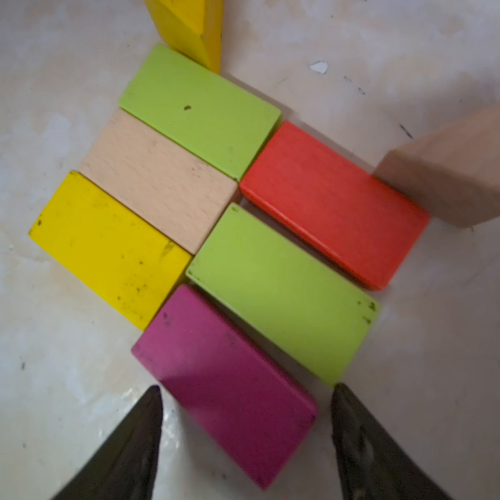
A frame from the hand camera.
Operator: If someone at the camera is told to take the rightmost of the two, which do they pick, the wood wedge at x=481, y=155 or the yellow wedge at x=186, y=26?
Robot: the wood wedge
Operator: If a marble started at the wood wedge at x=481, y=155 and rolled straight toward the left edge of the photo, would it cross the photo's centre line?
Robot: yes
